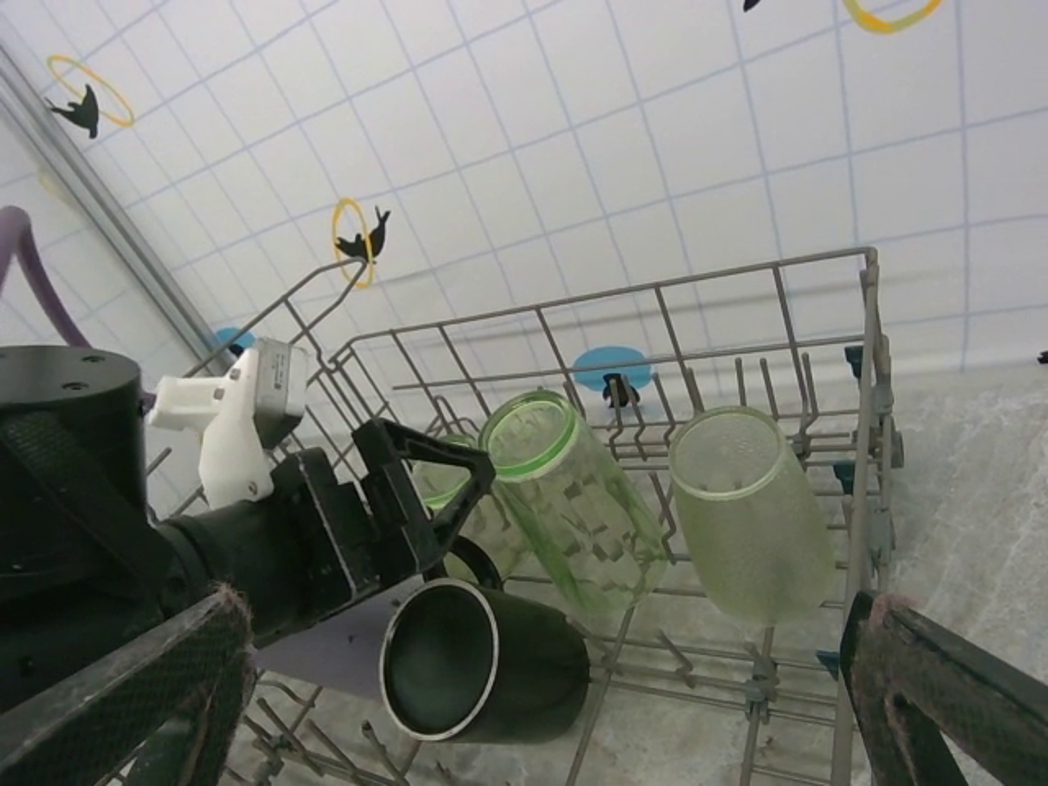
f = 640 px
Q1. Tell me if the green tumbler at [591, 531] is up or down from the black mug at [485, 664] in this photo.
A) up
B) down
A1. A) up

Q2. Given a 31 mm finger opening, is the green tumbler narrow enough?
A) No
B) Yes
A2. A) No

